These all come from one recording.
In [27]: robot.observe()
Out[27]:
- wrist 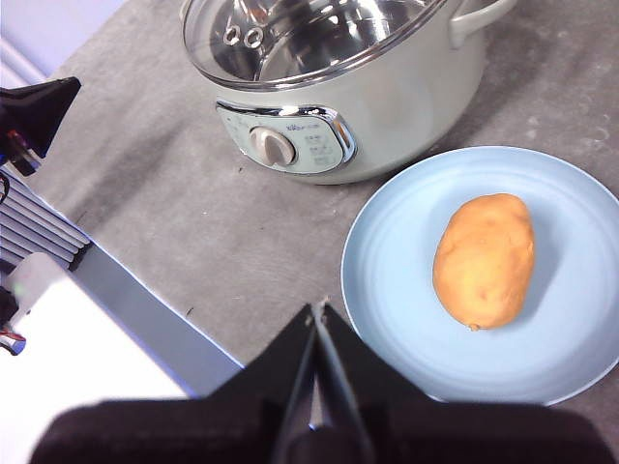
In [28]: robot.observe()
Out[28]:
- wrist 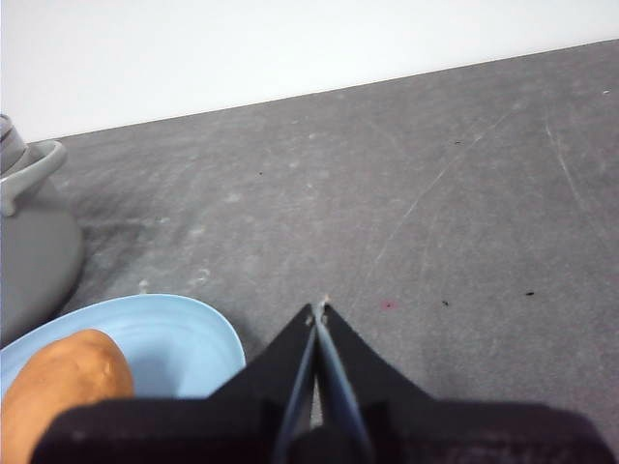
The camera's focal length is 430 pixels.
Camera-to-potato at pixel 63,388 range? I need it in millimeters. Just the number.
208

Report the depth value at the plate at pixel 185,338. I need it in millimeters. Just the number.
297

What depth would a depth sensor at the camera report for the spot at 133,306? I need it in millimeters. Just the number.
314

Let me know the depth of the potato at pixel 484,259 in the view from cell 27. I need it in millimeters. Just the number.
269

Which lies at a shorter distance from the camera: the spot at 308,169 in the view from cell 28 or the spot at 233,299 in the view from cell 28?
spot at 233,299 in the view from cell 28

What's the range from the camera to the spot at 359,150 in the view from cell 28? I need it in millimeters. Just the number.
503

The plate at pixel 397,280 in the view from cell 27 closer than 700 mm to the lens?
Yes.

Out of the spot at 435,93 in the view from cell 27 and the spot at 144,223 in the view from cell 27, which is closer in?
spot at 435,93 in the view from cell 27

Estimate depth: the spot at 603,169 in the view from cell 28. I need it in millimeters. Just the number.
373

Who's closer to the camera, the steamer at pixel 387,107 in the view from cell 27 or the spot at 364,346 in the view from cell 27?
spot at 364,346 in the view from cell 27

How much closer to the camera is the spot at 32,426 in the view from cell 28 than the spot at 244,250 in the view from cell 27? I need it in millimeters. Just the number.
218

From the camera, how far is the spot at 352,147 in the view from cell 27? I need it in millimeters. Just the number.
332

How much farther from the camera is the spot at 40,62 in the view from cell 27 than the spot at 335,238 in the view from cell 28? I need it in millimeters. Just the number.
855

